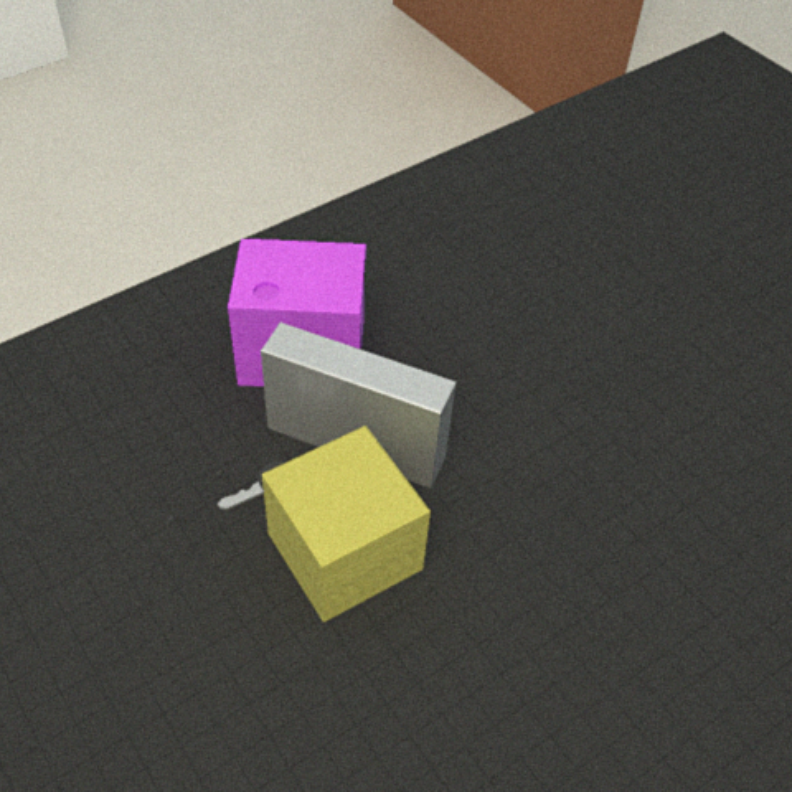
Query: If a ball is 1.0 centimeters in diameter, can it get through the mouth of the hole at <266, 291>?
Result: yes
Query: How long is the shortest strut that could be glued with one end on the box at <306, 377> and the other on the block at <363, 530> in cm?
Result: about 1.4 centimeters
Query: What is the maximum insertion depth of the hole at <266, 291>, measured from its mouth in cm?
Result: about 0.3 centimeters
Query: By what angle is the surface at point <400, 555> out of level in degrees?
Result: about 90°
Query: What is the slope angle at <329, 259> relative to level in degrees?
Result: about 0°
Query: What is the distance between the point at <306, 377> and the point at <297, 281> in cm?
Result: about 6.2 centimeters
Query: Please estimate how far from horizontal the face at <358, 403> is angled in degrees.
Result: about 90°
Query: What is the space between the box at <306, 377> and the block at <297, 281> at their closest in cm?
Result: about 1.0 centimeters
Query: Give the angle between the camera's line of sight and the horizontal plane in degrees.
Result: about 51°
